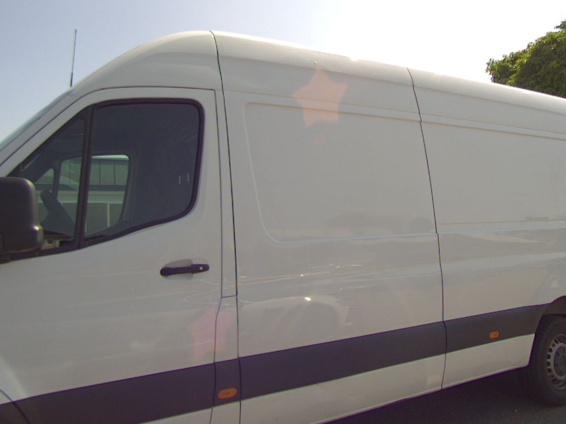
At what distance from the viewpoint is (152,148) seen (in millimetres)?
2331

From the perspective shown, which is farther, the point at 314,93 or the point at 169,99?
the point at 314,93

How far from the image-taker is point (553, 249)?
3923 millimetres

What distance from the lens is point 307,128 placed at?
2.86 metres

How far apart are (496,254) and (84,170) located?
2905 millimetres

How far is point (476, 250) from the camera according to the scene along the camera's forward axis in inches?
135

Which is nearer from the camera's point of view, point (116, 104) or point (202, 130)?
point (116, 104)

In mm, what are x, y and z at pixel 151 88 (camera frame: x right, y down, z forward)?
(-676, -608, 2427)

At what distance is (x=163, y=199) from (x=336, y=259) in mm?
1050

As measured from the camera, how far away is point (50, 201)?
2.17 m

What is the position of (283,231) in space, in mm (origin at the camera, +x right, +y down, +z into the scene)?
(5, 103, 2674)

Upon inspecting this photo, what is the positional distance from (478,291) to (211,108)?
88.7 inches

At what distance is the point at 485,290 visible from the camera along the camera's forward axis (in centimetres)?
344

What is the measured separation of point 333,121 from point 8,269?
1935 millimetres

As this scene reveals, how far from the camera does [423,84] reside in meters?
3.50

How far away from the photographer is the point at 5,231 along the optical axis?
1915 millimetres

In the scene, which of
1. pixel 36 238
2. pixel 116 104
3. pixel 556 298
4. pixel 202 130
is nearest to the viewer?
pixel 36 238

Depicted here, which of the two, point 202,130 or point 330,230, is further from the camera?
point 330,230

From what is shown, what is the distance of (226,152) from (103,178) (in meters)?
0.63

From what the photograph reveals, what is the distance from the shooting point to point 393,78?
11.0 feet

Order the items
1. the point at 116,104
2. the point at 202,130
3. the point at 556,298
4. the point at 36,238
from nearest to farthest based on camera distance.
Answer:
1. the point at 36,238
2. the point at 116,104
3. the point at 202,130
4. the point at 556,298

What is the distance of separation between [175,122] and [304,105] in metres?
0.80

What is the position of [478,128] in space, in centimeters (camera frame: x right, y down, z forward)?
(153, -63, 370)
